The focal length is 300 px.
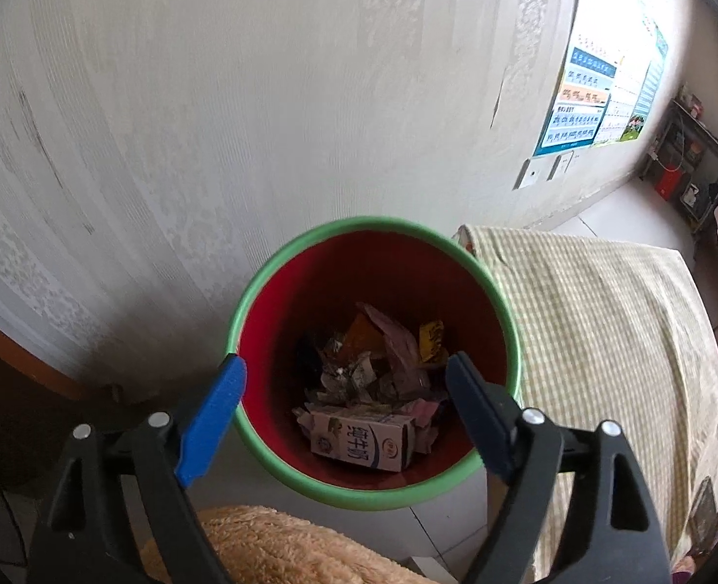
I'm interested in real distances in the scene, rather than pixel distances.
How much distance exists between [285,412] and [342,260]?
185 millimetres

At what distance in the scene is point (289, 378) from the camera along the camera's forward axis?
0.356 metres

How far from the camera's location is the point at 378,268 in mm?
330

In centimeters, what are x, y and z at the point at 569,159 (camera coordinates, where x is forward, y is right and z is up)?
(64.6, 61.1, 36.7)

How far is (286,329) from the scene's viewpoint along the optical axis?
33.4 centimetres

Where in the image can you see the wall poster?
[605, 82]

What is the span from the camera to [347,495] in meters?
0.158

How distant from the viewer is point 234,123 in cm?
24.7

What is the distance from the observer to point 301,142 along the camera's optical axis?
11.94 inches

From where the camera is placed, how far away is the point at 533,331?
261 mm

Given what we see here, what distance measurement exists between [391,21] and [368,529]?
33.37 inches

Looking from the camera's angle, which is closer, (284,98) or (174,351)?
(284,98)

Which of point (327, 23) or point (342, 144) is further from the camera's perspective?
point (342, 144)

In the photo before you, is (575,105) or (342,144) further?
(575,105)

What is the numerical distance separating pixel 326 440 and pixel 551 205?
0.957 metres

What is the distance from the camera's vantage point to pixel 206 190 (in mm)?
290

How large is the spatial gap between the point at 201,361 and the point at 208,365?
0.023 m

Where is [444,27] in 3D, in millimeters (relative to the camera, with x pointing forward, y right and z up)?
(242, 106, 311)
